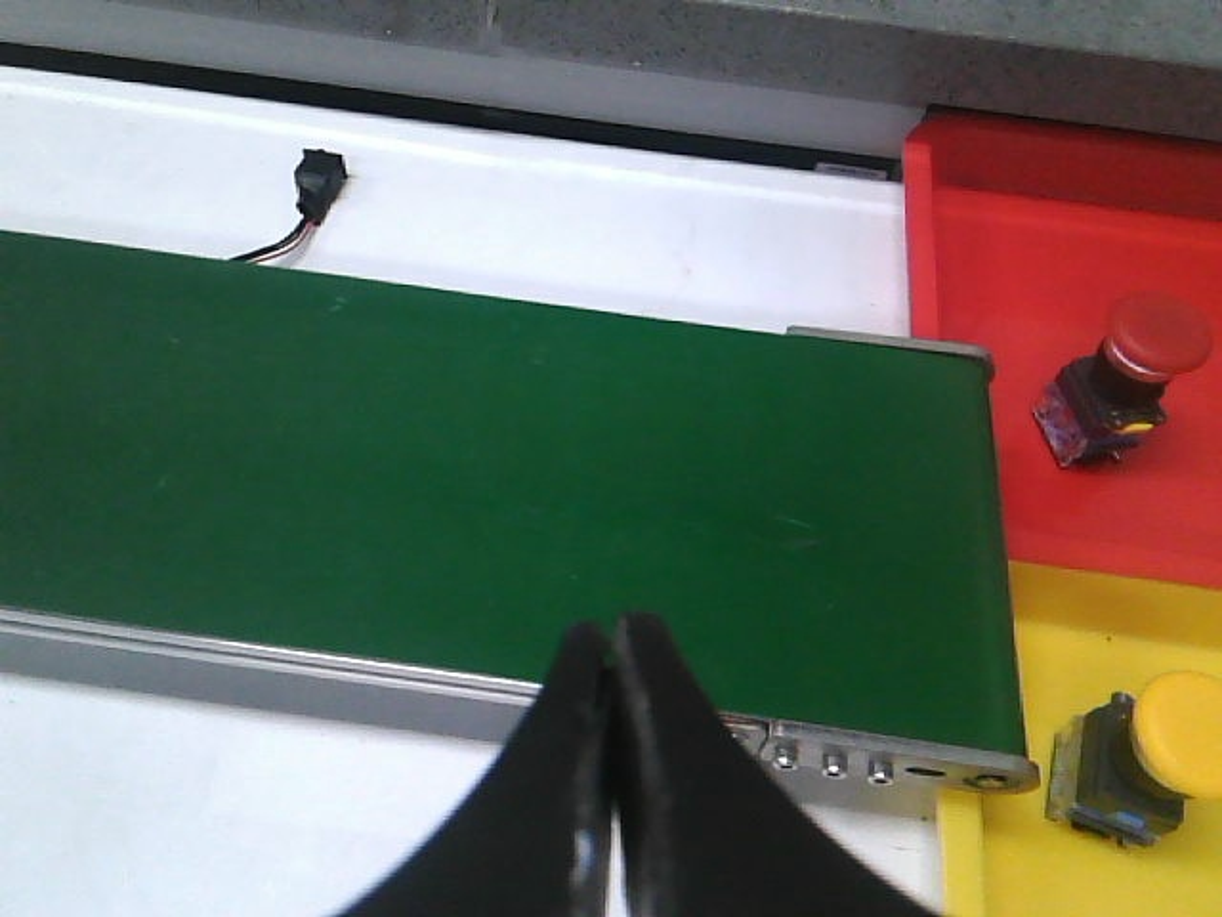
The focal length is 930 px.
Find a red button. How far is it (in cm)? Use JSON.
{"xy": [1159, 335], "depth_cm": 34.7}
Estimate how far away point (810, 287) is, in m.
0.457
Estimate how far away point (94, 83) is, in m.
0.520
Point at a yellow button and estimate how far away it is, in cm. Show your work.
Pixel: (1177, 717)
Edges: (1178, 673), (1178, 791)
Apparent size = 791 - 673 = 118 px
Real size ≈ 3.4 cm
Depth = focal length × real size / apparent size = 930 × 3.4 / 118 = 26.8 cm
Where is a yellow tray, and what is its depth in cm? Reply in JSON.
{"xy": [1096, 631], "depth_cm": 35.9}
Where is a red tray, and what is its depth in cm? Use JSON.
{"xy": [1041, 224], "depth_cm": 48.2}
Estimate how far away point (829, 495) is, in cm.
31.5
